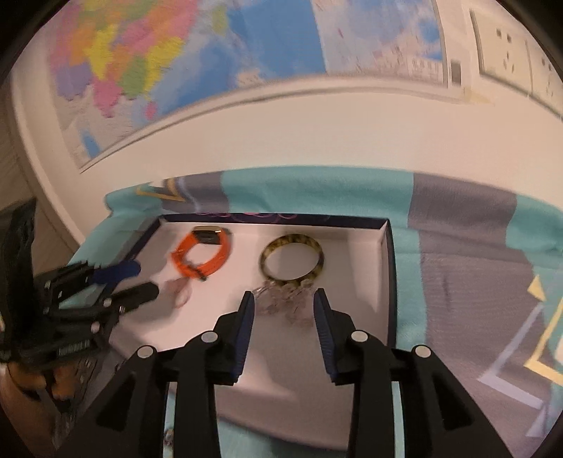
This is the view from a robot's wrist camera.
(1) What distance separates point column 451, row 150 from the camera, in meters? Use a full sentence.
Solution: Measured from the camera, point column 451, row 150 is 0.176 meters away.
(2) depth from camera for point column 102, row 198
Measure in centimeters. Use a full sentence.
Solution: The camera sees point column 102, row 198 at a depth of 50.3 centimeters.
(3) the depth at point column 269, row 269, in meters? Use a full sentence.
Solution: From the viewpoint of this photo, point column 269, row 269 is 0.206 meters away.
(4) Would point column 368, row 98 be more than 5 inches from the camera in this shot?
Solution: yep
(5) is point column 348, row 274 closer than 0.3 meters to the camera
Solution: yep
